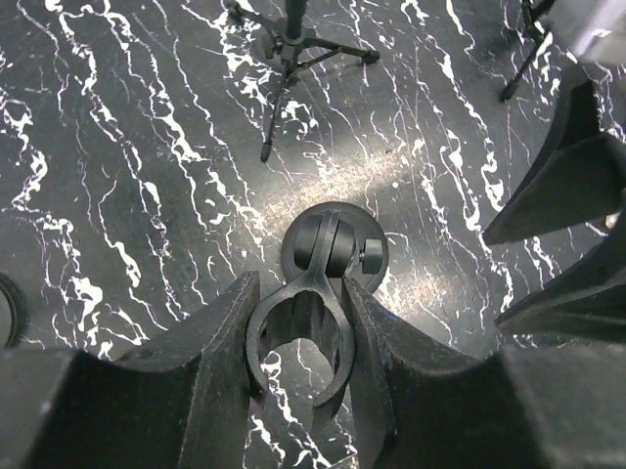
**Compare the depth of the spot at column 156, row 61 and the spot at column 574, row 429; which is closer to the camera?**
The spot at column 574, row 429

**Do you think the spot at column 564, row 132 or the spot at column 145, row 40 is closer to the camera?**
The spot at column 564, row 132

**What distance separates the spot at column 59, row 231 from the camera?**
Approx. 0.414 m

